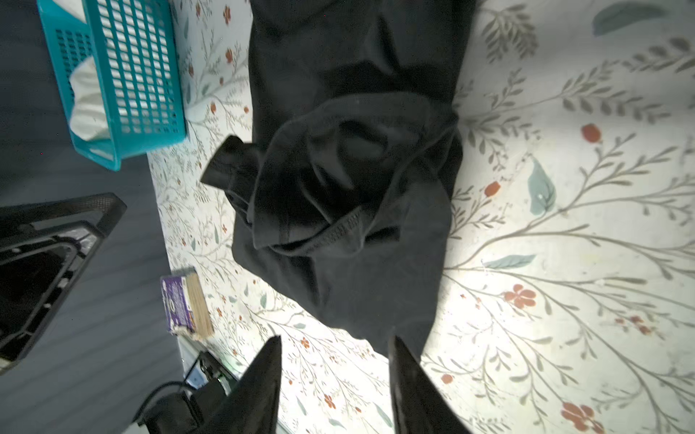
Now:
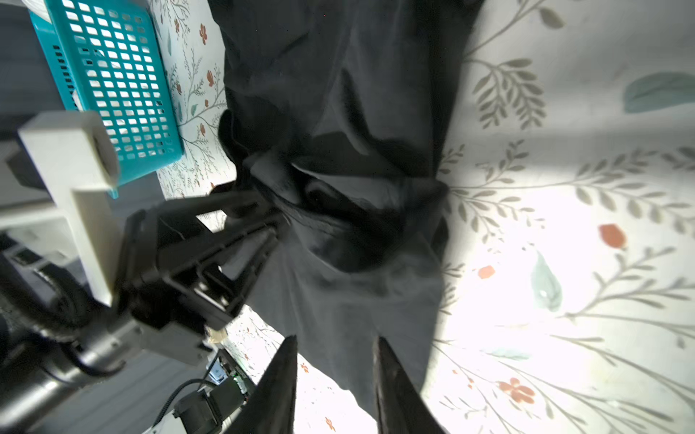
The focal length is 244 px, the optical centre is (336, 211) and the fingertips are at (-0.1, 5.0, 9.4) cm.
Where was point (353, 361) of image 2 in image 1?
[366, 312]
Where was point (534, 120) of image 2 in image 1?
[529, 50]
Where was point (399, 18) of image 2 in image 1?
out of view
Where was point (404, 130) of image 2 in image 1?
[431, 58]
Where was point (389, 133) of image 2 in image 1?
[418, 64]
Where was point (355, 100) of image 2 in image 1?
[389, 41]
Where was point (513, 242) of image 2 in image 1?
[514, 156]
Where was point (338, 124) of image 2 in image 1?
[371, 64]
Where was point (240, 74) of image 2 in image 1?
[271, 35]
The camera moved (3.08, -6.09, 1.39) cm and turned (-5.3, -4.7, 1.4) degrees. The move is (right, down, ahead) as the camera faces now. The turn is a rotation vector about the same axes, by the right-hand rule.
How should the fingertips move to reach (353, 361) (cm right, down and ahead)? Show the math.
Same point in image 1: (366, 312)
Lens distortion: small
Corrected for the turn = (366, 312) rotated by (5.3, 4.7, -1.4) degrees = (387, 287)
Parallax in y = 287 - 361 = -74 px
Pixels from centre = 287 - 211 = 76 px
Depth = (focal length × move down - pixels from centre × move ahead) / parallax = (244 × (-6.09) - 76 × 1.39) / (-74) = (-1485.96 - 105.64) / (-74) = -1591.6 / (-74) = 21.5 cm
Right of the camera ≈ 1.6 cm
Down from the camera ≈ 12.3 cm
Offset = (right, down, depth) - fingertips = (1.6, 12.3, 21.5) - (-0.1, 5.0, 9.4) = (1.7, 7.3, 12.1) cm
Would the fingertips close on that exact spot? no
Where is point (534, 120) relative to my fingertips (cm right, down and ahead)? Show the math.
Same point in image 1: (529, 50)
Lens distortion: small
Corrected for the turn = (529, 50) rotated by (5.3, 4.7, -1.4) degrees = (575, -5)
Parallax in y = -5 - 120 = -125 px
Pixels from centre = -5 - 211 = -216 px
Depth = (focal length × move down - pixels from centre × move ahead) / parallax = (244 × (-6.09) - (-216) × 1.39) / (-125) = (-1485.96 - (-300.24)) / (-125) = -1185.72 / (-125) = 9.5 cm
Right of the camera ≈ 7.8 cm
Down from the camera ≈ -3.4 cm
Offset = (right, down, depth) - fingertips = (7.8, -3.4, 9.5) - (-0.1, 5.0, 9.4) = (7.9, -8.4, 0.1) cm
Would the fingertips close on that exact spot? no
